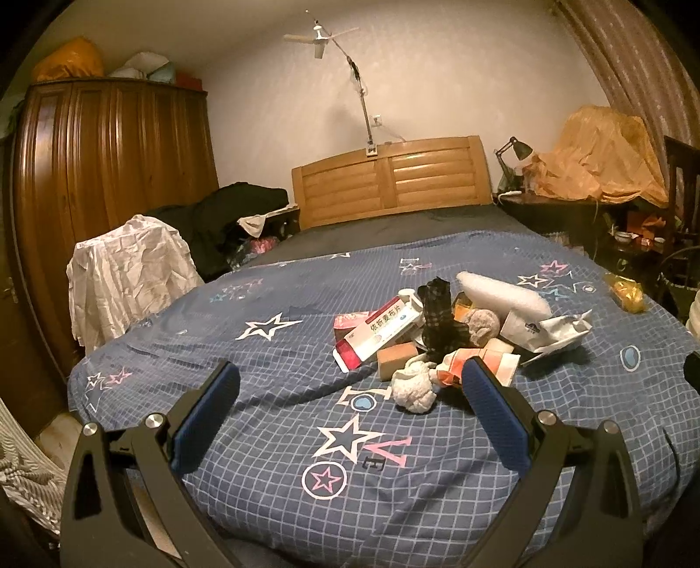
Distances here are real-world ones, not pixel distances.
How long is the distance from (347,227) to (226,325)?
1289 mm

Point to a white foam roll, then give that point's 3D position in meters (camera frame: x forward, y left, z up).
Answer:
(503, 294), at (0.276, -0.173, -0.006)

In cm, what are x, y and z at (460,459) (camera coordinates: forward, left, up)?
(17.9, -9.0, -14.2)

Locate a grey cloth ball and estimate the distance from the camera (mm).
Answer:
(413, 387), 261 mm

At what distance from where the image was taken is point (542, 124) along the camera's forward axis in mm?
1394

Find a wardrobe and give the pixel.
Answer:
(104,183)

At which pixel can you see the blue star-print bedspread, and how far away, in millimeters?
(270, 437), 252 millimeters

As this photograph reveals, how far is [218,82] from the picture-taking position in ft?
6.17

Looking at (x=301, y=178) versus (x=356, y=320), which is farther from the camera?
(x=301, y=178)

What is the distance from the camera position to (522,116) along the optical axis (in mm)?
1432

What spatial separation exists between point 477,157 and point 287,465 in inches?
81.21

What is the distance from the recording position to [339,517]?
15.7 cm

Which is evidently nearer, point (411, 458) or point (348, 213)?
point (411, 458)

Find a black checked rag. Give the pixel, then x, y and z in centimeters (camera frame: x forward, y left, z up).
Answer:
[438, 315], at (29.5, -9.7, -3.0)

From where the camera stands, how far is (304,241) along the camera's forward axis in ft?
5.32

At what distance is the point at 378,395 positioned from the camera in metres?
0.30

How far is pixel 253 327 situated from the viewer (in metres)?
0.55

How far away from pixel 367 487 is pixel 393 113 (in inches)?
85.73

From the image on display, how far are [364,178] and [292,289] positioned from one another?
56.69 inches

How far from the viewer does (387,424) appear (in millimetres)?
249

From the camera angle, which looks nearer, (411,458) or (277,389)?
(411,458)

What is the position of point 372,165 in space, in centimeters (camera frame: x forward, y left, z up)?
(187.8, -14.9, 93.2)
